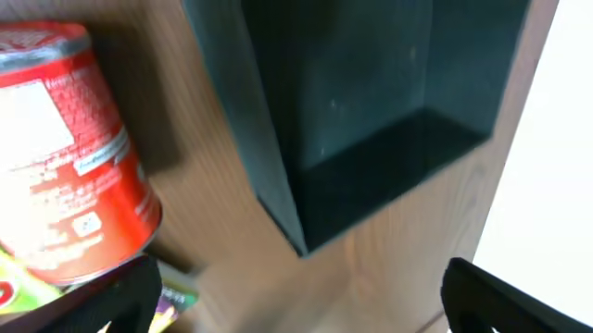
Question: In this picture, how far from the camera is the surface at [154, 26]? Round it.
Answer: 16 centimetres

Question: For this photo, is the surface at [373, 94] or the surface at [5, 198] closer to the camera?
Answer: the surface at [5, 198]

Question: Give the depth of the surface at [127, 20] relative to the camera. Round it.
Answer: 15 centimetres

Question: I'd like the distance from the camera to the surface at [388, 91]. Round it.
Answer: 27 centimetres

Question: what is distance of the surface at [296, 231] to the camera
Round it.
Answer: 19 centimetres

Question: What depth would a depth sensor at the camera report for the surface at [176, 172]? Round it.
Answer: 21 centimetres

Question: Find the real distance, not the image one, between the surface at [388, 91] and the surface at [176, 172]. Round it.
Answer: 19 centimetres

